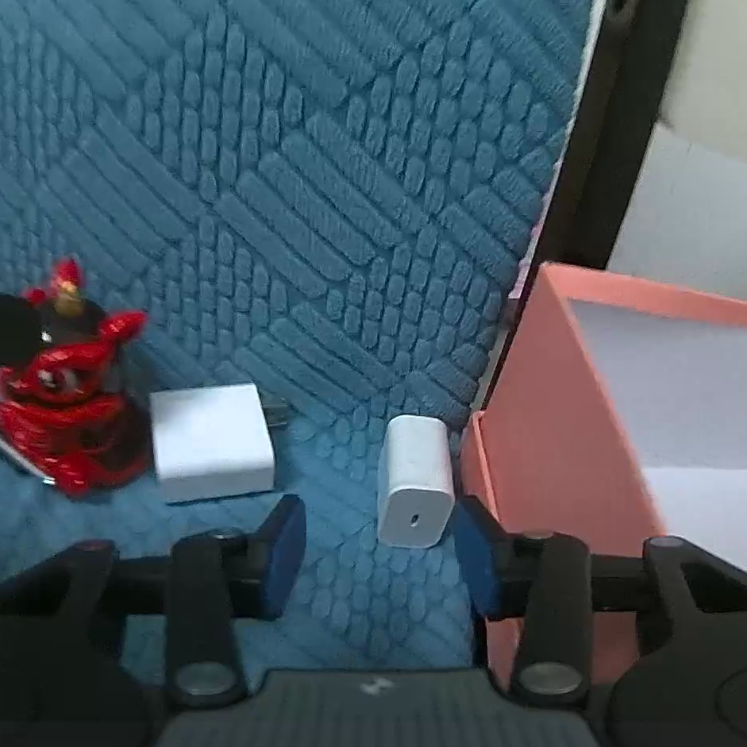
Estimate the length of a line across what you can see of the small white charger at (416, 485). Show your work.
Physical size ≈ 5.9 cm
Opposite edges: (416, 415), (416, 548)
Apparent size = 548 − 415 = 133 px
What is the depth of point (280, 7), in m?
0.183
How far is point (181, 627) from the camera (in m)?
0.067
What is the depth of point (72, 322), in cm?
20.5
